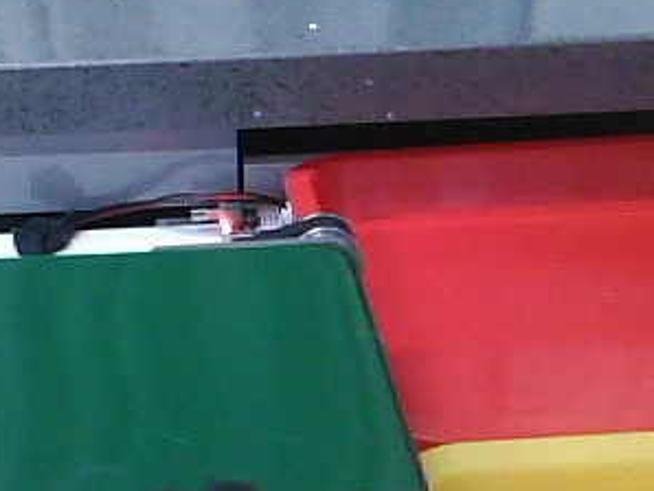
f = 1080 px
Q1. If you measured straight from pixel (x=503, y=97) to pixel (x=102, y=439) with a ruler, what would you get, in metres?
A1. 0.331

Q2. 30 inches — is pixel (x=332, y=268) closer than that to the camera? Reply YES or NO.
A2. YES

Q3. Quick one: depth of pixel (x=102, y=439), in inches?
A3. 12.0

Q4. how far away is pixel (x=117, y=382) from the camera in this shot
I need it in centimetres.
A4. 33.0

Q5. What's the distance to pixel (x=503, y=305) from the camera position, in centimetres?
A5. 51.7

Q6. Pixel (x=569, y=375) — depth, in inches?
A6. 18.3

